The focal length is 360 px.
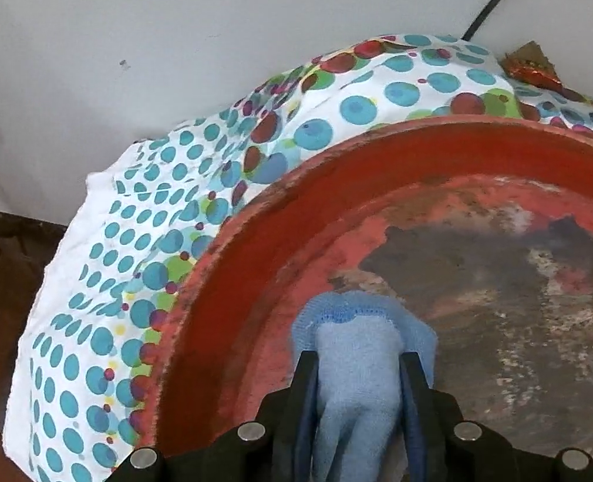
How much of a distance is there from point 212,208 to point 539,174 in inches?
10.34

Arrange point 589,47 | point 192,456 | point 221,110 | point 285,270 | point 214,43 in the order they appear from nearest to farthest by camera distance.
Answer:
point 192,456 → point 285,270 → point 589,47 → point 214,43 → point 221,110

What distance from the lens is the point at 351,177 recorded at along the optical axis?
18.2 centimetres

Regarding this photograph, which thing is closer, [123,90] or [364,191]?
[364,191]

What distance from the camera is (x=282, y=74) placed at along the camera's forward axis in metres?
0.373

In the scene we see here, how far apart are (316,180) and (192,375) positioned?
103mm

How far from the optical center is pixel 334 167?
0.174 metres

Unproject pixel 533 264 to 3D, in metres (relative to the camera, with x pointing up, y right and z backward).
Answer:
(-0.011, 0.122, -0.159)

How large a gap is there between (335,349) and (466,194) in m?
0.134

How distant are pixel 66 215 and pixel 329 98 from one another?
1.016 metres

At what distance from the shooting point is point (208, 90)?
441 millimetres

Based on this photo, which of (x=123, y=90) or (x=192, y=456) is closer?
(x=192, y=456)

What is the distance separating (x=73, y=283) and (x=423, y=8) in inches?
19.26

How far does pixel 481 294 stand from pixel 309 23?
318 millimetres

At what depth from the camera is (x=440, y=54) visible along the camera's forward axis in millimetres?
251

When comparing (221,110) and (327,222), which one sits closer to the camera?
(327,222)

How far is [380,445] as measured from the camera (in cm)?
8.5

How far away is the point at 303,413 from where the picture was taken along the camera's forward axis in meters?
0.084

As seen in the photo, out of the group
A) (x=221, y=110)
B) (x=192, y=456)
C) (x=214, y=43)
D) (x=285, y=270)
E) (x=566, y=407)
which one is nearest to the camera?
(x=192, y=456)

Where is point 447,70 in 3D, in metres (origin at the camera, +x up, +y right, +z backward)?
(0.133, 0.109, -0.237)

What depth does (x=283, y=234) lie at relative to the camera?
0.171 m

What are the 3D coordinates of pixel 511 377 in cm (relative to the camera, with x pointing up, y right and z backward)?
(-5.9, 9.1, -12.8)

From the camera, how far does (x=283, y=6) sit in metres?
0.321
